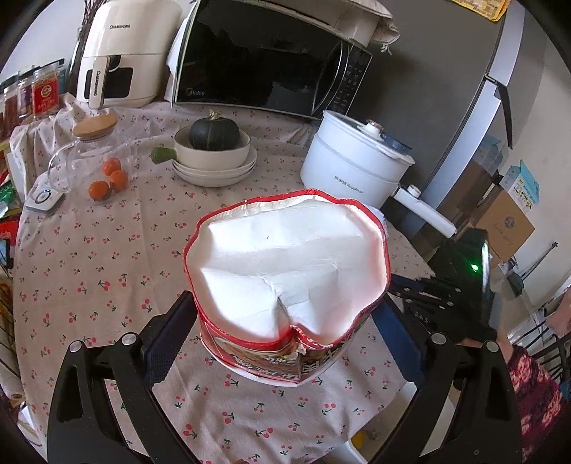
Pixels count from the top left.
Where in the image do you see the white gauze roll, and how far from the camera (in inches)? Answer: no white gauze roll visible
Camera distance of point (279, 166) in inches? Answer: roughly 21.1 in
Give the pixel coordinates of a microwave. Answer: (267, 60)
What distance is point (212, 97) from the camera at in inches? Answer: roughly 15.1 in
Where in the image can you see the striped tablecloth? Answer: not found
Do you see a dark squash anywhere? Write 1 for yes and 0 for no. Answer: 1
